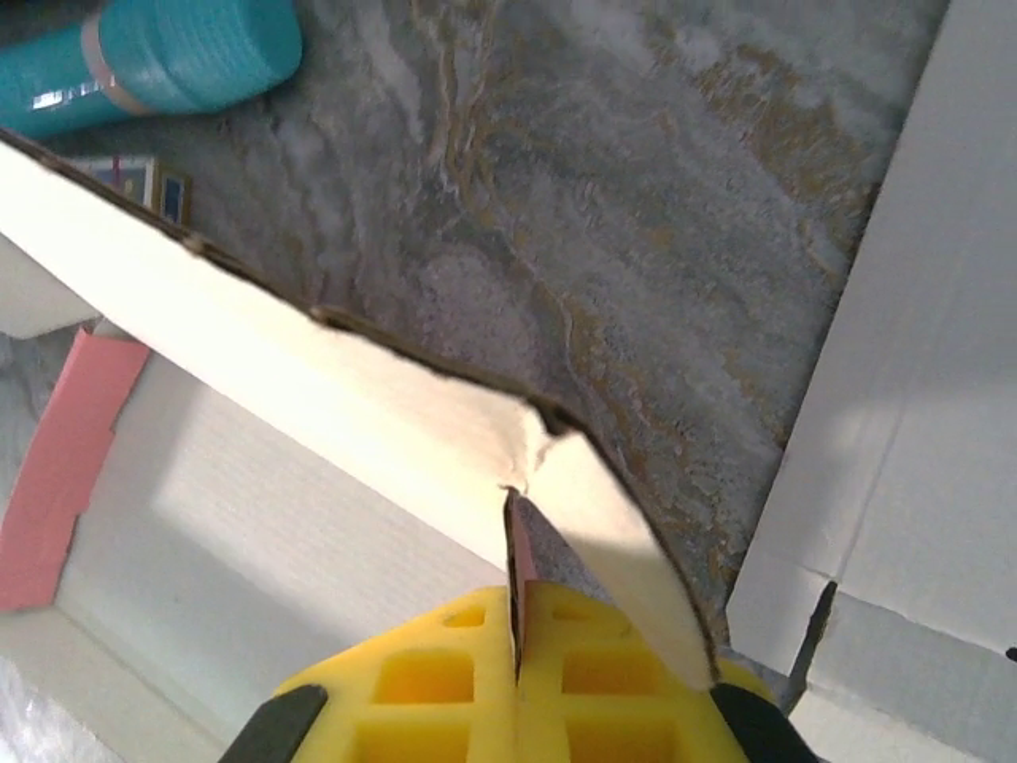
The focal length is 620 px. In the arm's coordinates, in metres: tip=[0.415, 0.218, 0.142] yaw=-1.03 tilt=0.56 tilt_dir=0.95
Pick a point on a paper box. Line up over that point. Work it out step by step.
Paper box: at (887, 515)
Going straight down, the gripper lands at: (602, 508)
Offset right in the image ≈ 0.085 m
Offset up in the image ≈ 0.000 m
Image right, in the arm's axes = (cos(yaw), sin(yaw)) = (cos(-1.03), sin(-1.03)) = (0.515, -0.857)
Image up, in the arm's axes = (-sin(yaw), cos(yaw)) = (0.857, 0.515)
Move = offset right × image right + offset up × image up = 0.085 × (0.515, -0.857) + 0.000 × (0.857, 0.515) = (0.044, -0.073) m
Target = tip + move = (0.415, 0.218) + (0.044, -0.073) = (0.459, 0.145) m
Length of the move = √(0.044² + (-0.073)²) = 0.085 m
Lined up before moving (within 0.02 m)? 0.085 ≥ 0.02, so no
